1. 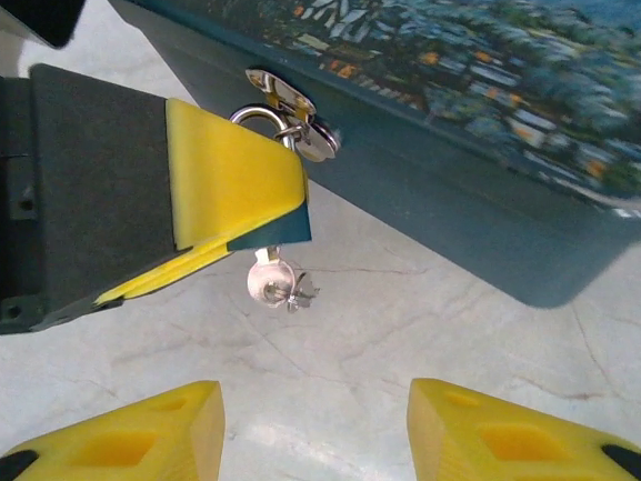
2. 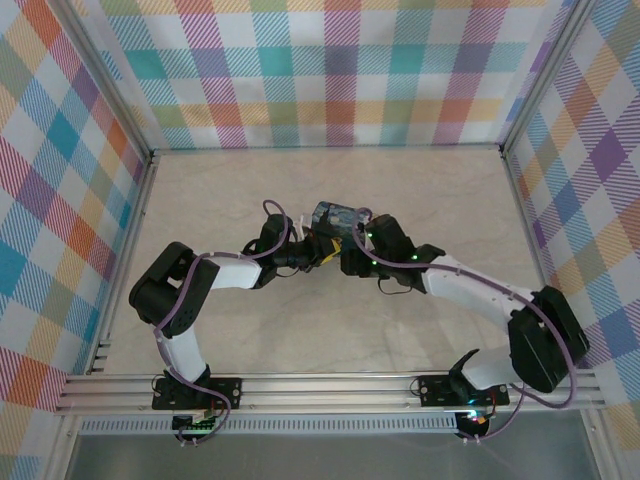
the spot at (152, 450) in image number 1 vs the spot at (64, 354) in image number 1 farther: spot at (64, 354) in image number 1
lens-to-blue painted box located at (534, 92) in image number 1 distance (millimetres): 82
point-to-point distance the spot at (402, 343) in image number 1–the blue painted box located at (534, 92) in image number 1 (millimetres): 132
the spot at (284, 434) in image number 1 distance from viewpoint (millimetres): 211
